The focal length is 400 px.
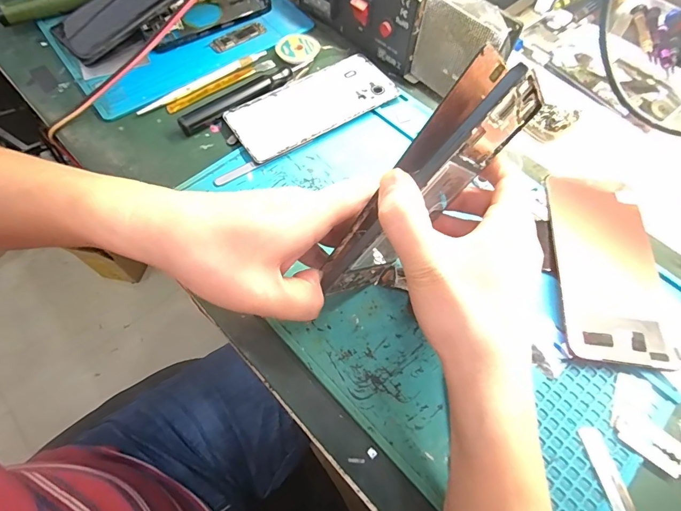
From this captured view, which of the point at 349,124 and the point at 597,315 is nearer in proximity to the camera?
the point at 597,315

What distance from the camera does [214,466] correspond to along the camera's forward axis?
44.4 centimetres

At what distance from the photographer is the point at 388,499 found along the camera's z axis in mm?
242

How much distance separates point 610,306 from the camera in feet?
0.946

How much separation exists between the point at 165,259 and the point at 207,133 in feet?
0.692

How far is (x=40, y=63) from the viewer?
1.395 feet

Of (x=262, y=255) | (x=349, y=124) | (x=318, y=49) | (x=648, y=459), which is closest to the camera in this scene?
(x=262, y=255)

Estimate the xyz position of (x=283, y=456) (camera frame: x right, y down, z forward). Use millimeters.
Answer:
(-71, 249, 493)

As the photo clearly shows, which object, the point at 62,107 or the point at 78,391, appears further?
the point at 78,391

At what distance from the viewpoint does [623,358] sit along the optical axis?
0.267m

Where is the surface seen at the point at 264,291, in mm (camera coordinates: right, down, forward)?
(-40, 19, 207)

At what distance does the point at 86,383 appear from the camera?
3.335ft

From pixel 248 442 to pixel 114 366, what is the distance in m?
0.755

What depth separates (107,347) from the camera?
3.492 ft

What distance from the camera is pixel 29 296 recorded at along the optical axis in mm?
1139

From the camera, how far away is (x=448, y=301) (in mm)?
192

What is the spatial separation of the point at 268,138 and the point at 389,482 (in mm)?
294

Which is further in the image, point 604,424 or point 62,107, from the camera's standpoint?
point 62,107

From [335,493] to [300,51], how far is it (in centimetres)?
54.6

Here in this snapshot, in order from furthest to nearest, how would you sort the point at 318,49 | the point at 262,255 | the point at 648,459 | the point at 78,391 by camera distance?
the point at 78,391 > the point at 318,49 > the point at 648,459 > the point at 262,255

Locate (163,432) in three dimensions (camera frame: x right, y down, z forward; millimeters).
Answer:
(-199, 199, 446)

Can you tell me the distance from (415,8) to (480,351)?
30.6cm

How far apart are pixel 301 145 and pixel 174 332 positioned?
2.856 feet
